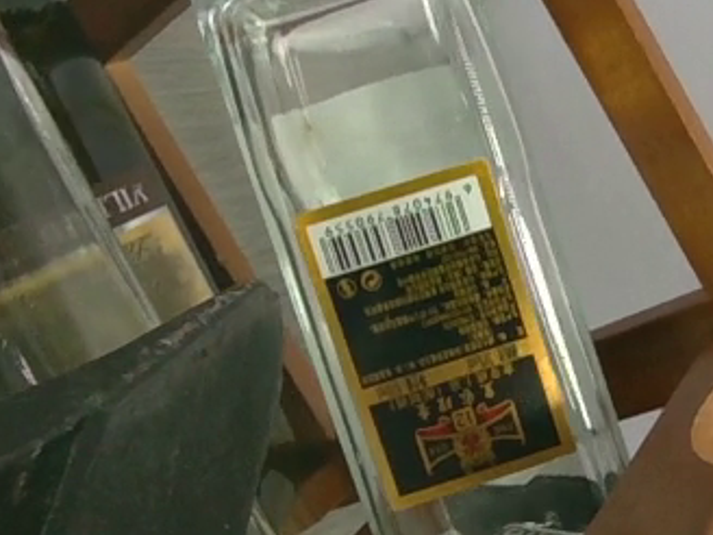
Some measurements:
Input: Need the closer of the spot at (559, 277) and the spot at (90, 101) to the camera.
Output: The spot at (559, 277) is the nearer one.
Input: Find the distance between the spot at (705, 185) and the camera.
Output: It's 25.4 centimeters away.
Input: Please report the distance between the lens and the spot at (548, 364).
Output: 21.2 centimeters from the camera.
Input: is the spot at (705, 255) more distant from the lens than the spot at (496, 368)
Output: Yes.
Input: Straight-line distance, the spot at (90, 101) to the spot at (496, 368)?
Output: I get 18.8 centimeters.
